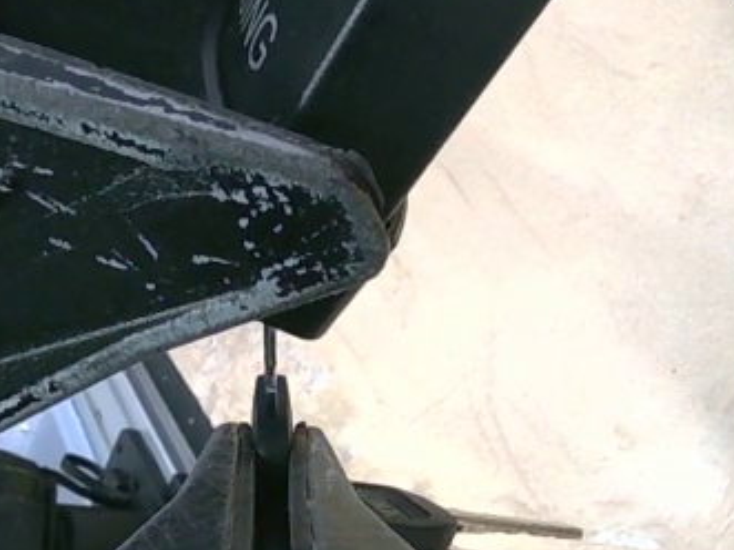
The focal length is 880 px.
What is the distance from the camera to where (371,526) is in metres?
0.10

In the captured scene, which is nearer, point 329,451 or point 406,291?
point 329,451

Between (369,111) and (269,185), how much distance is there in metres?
0.01

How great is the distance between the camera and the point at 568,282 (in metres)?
0.32

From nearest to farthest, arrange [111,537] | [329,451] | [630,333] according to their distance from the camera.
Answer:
1. [329,451]
2. [630,333]
3. [111,537]

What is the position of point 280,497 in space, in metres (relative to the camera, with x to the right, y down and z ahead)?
(-0.012, 0.032, 0.121)

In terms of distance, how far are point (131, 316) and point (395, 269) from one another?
30.6cm

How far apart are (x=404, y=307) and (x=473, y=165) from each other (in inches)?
2.62

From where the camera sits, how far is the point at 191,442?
1.649 ft

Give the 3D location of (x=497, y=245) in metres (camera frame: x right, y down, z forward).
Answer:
(0.050, -0.011, 0.349)

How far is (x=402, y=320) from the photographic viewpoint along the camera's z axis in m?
0.38

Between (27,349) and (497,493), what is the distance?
25.0 centimetres

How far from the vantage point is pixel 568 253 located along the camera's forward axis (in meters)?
0.32

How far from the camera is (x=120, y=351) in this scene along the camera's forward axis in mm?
90

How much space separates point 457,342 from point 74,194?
0.28 metres

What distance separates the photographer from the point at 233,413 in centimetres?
47.4

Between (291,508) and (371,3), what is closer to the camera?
(371,3)

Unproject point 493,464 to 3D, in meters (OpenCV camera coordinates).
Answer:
(0.046, 0.070, 0.322)

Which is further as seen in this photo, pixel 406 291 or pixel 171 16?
pixel 406 291

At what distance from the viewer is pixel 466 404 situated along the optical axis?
34.0cm

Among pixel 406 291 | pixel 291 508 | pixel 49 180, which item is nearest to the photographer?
pixel 49 180

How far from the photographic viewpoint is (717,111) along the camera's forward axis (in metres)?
0.29

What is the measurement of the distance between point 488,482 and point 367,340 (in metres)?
0.10
